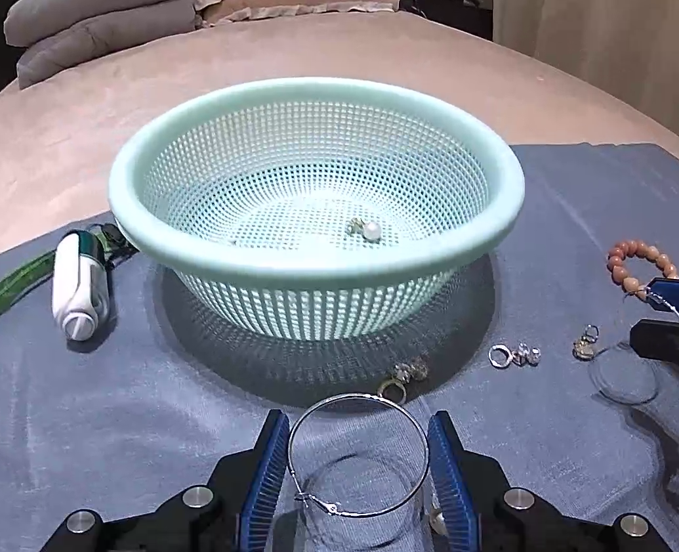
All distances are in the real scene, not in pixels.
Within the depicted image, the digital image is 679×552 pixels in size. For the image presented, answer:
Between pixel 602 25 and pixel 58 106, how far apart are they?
1553mm

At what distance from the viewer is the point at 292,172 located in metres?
0.297

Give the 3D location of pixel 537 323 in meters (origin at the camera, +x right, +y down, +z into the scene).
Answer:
(0.114, 0.025, 0.213)

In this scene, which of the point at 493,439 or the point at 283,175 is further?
the point at 283,175

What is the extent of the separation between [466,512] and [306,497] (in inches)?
3.59

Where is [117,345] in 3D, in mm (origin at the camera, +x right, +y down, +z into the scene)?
(-123, 35, 197)

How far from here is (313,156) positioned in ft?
0.958

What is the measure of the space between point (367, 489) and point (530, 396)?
0.094 meters

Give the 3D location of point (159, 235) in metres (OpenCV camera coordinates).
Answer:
(-0.064, -0.016, 0.134)

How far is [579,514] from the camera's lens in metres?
0.129

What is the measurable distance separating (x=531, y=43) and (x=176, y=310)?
1673mm

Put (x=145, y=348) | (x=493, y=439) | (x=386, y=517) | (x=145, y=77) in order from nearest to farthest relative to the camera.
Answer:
(x=386, y=517)
(x=493, y=439)
(x=145, y=348)
(x=145, y=77)

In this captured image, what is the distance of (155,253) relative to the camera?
13.2 cm

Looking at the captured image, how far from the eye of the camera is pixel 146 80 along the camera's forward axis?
23.00 inches

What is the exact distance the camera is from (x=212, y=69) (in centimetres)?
58.4

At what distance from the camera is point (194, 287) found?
0.166 meters

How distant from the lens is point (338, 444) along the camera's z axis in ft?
0.527

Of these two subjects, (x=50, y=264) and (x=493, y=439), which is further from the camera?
(x=50, y=264)

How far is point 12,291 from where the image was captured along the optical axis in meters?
0.217

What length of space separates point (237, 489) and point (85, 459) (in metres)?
0.130

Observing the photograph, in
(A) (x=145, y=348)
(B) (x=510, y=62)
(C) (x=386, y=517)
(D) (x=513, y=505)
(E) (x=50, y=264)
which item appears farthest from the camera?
(B) (x=510, y=62)

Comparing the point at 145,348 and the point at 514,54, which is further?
the point at 514,54

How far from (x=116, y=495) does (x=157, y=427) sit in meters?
0.038
